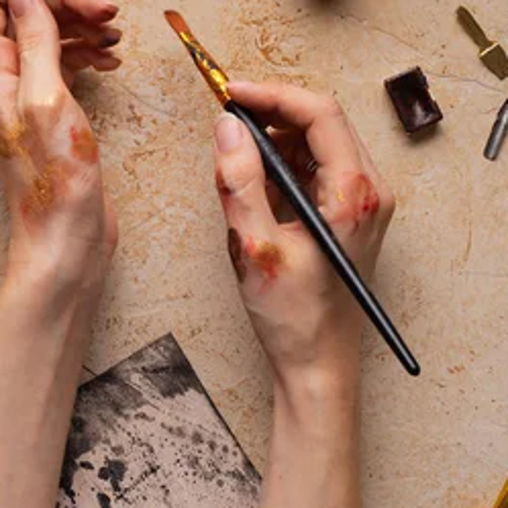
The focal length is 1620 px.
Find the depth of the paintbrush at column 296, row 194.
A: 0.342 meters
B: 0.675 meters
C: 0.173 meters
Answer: B: 0.675 meters
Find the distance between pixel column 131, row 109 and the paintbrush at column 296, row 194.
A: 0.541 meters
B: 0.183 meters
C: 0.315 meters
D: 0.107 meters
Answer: D: 0.107 meters
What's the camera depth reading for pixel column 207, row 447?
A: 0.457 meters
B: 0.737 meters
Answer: B: 0.737 meters
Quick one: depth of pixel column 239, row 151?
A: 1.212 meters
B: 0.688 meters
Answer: B: 0.688 meters
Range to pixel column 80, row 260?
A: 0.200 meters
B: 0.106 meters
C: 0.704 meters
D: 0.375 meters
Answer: C: 0.704 meters
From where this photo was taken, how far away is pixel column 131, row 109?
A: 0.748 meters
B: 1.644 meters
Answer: A: 0.748 meters
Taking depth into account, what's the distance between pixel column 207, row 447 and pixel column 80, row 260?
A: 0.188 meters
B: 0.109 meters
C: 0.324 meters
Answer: B: 0.109 meters
